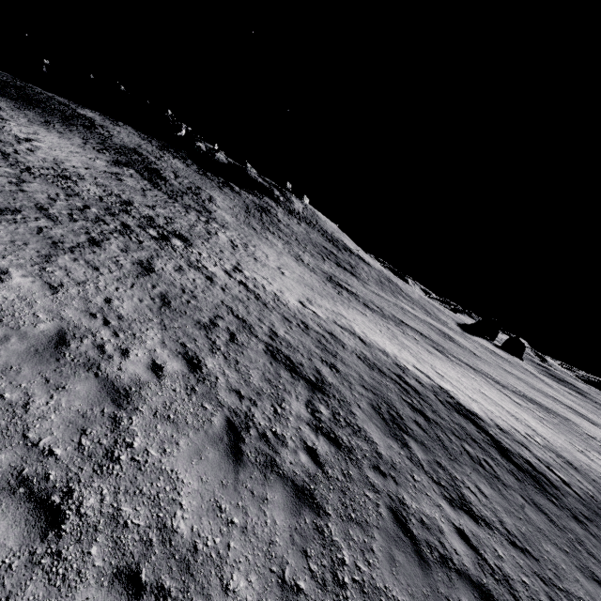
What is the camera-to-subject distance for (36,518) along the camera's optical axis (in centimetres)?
366

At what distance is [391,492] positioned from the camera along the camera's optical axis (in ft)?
23.6

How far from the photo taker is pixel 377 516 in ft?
20.7

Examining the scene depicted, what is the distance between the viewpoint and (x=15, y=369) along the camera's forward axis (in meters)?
5.16

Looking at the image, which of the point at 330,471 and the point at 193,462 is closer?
the point at 193,462

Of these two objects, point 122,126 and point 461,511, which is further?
point 122,126

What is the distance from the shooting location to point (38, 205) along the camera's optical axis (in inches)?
487

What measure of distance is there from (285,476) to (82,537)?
3.38 metres

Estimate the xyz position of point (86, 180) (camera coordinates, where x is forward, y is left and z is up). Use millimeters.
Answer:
(21406, 15219, 8529)

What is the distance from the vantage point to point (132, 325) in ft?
26.1

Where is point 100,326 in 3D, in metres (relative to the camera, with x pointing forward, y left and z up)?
(7.25, 4.82, -0.62)

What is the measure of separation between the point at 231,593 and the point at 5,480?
129 inches

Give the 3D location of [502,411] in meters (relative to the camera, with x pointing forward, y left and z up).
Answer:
(18.61, -12.53, -6.89)

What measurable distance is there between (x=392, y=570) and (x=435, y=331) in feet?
135

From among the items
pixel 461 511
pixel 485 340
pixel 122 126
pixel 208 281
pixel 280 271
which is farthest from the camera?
pixel 485 340

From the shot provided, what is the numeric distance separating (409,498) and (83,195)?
2114 centimetres

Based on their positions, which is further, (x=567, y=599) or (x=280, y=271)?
(x=280, y=271)

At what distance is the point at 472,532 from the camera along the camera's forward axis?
738 centimetres

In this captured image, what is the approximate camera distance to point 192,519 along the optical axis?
452 cm

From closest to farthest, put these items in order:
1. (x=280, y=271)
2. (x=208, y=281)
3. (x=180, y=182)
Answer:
(x=208, y=281), (x=280, y=271), (x=180, y=182)

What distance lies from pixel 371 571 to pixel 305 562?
4.35 feet

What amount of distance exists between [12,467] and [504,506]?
11937mm

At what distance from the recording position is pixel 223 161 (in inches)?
2790
